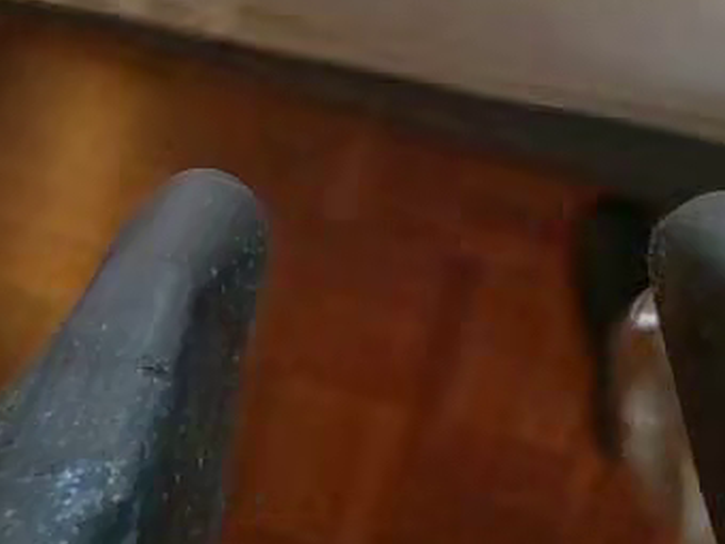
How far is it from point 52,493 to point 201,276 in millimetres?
25

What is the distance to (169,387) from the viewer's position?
6.5 centimetres

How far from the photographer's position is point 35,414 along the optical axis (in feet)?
0.202

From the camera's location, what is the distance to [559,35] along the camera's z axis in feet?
0.938

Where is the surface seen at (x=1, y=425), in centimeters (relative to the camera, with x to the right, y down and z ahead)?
(-2.5, 1.1, 6.3)

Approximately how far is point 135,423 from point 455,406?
0.730 m

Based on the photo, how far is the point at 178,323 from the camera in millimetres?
70

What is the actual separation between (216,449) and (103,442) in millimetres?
21

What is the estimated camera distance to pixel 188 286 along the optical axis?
0.244 ft

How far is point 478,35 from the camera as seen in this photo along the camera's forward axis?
299mm

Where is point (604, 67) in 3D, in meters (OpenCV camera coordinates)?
(0.085, -0.072, 0.292)

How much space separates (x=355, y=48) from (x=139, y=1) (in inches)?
3.34

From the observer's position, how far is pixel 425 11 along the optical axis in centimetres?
29.7

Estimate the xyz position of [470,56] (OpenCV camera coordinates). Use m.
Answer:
(0.040, -0.081, 0.314)

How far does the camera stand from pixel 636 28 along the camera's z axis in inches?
10.78

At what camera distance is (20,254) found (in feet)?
2.873
